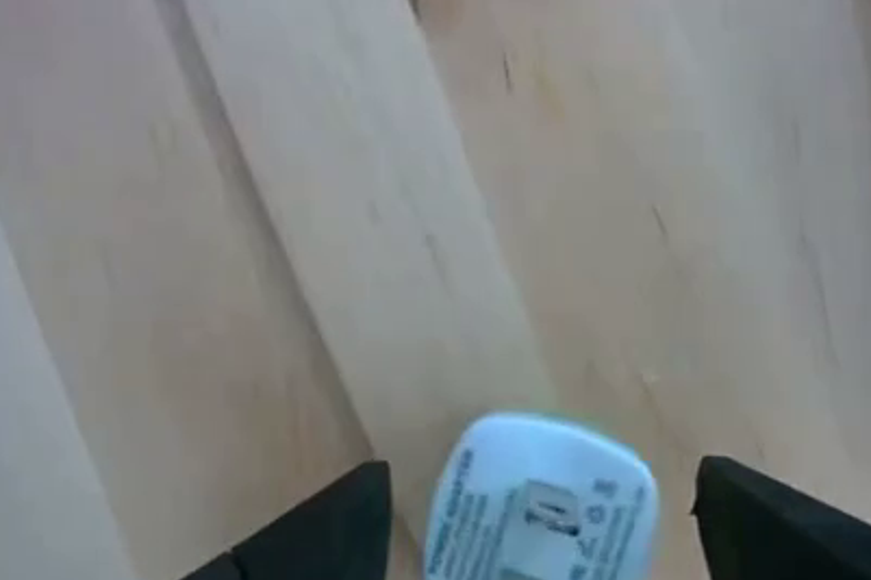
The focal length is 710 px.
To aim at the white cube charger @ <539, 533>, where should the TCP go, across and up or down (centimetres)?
0.3 cm left, 0.5 cm down.
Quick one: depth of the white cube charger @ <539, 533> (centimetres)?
10.9 cm.
